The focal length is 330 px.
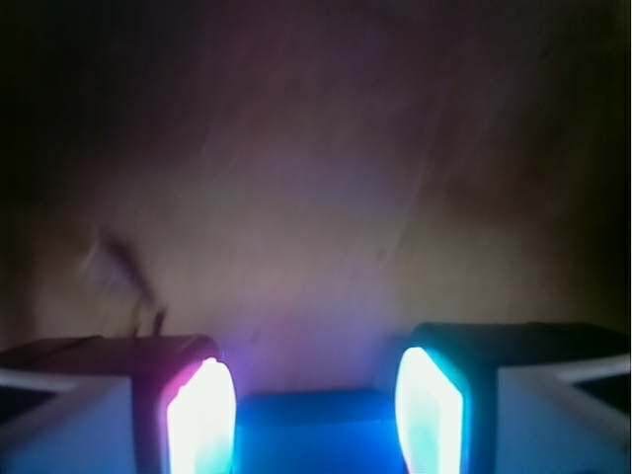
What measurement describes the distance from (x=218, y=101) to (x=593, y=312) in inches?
4.07

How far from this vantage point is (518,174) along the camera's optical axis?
7.5 cm

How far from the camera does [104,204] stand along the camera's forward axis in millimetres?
64

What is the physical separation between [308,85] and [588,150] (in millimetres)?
73

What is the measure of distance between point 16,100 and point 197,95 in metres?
0.041

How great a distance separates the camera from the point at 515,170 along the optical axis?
7.5cm

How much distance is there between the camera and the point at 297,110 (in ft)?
0.226

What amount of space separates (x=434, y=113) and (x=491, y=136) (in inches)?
0.60

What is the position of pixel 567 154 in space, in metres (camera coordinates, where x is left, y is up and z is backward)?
(-0.067, 0.022, -0.076)

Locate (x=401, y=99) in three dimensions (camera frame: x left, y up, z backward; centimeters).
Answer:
(-2.3, 3.2, -7.1)

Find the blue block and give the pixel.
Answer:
[317, 429]

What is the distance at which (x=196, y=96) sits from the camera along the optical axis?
0.222ft

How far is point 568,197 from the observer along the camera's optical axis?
7.6cm

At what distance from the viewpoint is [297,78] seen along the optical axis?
0.226ft

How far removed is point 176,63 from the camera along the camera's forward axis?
67 mm
